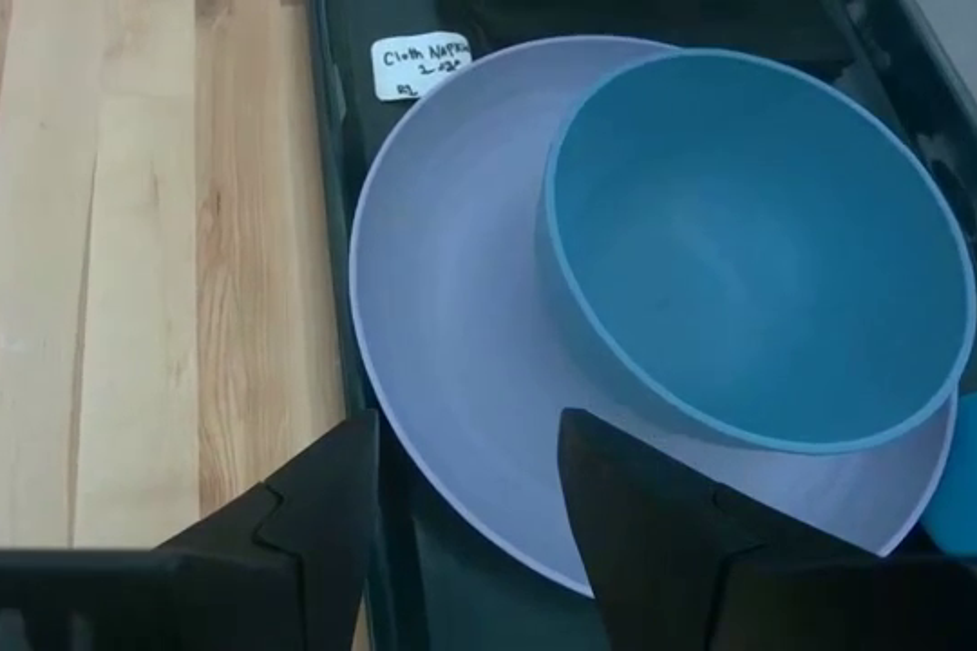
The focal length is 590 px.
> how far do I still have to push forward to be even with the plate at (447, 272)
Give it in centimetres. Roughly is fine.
15
